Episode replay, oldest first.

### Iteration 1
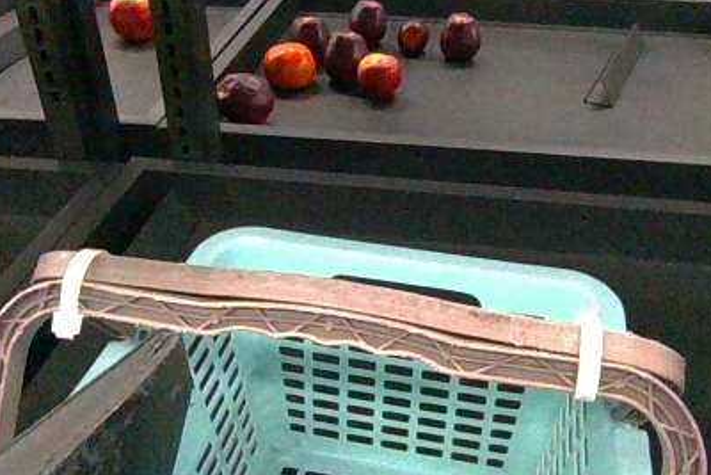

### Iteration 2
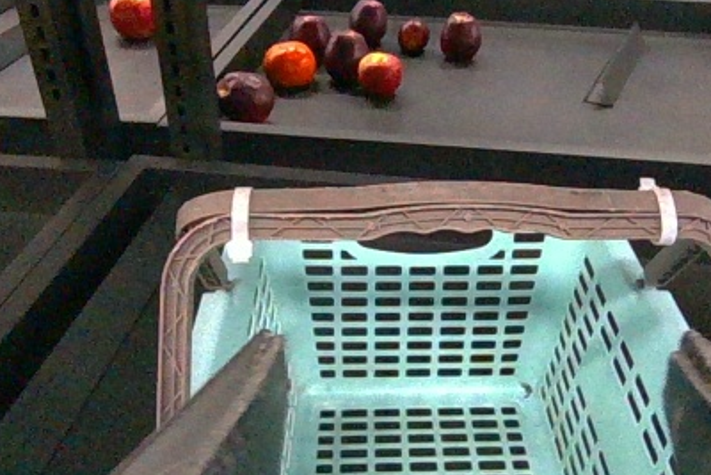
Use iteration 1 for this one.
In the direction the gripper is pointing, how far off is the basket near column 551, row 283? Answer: 31.6 cm.
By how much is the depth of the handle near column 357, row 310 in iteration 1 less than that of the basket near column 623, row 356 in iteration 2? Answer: 18.5 cm.
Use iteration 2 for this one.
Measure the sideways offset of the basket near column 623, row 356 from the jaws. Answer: 13.0 cm to the right.
